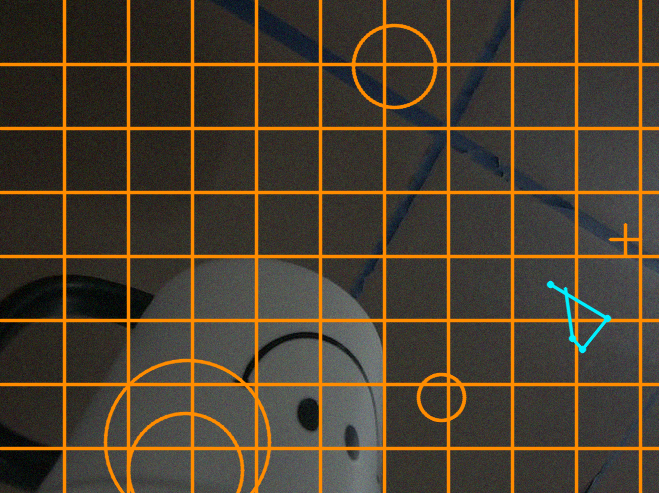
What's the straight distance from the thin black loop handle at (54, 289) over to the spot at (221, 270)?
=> 5.1 centimeters
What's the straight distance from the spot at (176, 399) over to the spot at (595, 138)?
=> 35.0 centimeters
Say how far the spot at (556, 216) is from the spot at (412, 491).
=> 25.2 centimeters
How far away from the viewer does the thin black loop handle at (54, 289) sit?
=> 14.9 centimeters
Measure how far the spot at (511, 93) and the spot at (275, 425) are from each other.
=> 27.8 centimeters
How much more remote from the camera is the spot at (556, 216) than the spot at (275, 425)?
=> 26.6 centimeters
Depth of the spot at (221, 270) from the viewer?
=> 14.2 centimeters
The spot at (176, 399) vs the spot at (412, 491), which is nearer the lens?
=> the spot at (176, 399)
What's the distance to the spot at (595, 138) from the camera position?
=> 35.8 centimeters
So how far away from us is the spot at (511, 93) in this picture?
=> 31.8 centimeters
